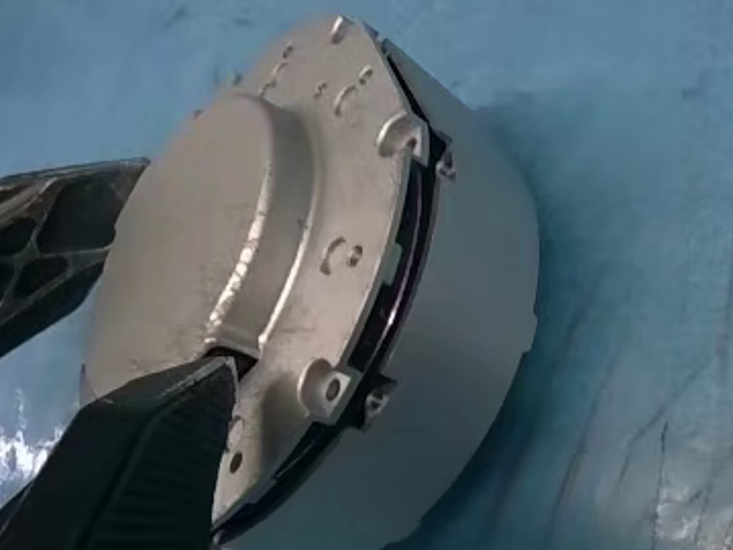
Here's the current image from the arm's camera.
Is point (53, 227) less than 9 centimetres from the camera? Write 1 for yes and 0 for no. 0
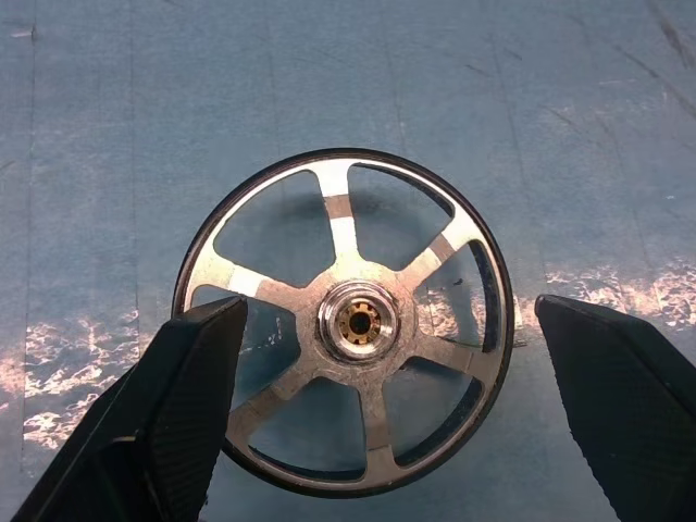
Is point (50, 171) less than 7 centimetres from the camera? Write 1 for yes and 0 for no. 0
